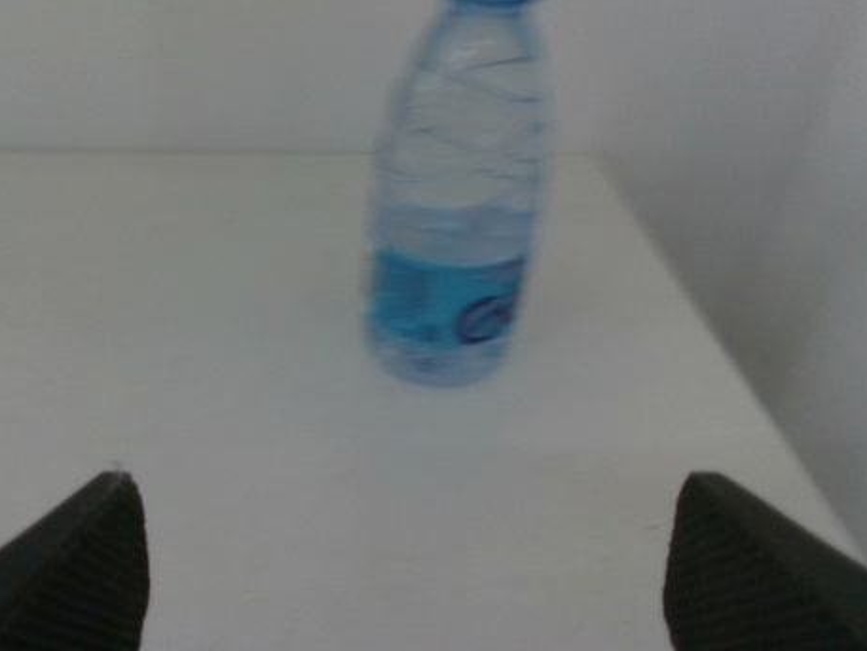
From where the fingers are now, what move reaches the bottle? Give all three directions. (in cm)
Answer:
2.8cm right, 0.4cm up, 19.6cm forward
